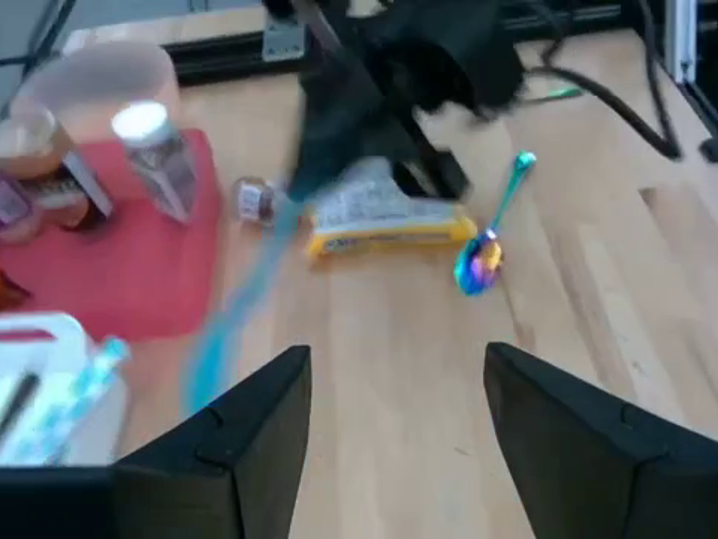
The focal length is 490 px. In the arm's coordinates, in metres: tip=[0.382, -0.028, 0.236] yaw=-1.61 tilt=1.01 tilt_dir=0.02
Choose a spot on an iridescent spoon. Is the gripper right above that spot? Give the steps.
Iridescent spoon: at (480, 256)
Spot straight below the gripper: below the picture
Gap right in the picture ≈ 0.075 m
Gap up in the picture ≈ 0.199 m
Picture right, in the arm's axes = (cos(yaw), sin(yaw)) = (cos(-1.61), sin(-1.61)) = (-0.039, -0.999)
Picture up, in the arm's axes = (-sin(yaw), cos(yaw)) = (0.999, -0.039)
Move = gap right × picture right + gap up × picture up = 0.075 × (-0.039, -0.999) + 0.199 × (0.999, -0.039) = (0.196, -0.083) m
Goal = tip + move = (0.382, -0.028) + (0.196, -0.083) = (0.578, -0.111) m
Distance to move = √(0.196² + (-0.083)²) = 0.213 m
Lined up (within 0.02 m)? 0.213 ≥ 0.02, so no
